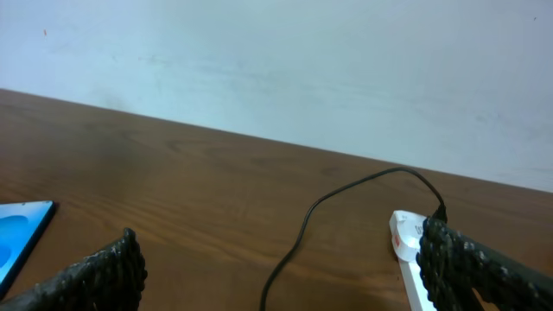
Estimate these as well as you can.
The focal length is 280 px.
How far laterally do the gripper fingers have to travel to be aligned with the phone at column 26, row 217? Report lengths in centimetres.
From here, 32.9 centimetres to the left.
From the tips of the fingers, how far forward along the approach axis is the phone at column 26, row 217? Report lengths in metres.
0.225 metres from the fingertips.
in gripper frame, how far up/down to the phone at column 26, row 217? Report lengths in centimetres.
Go 15.8 centimetres down.
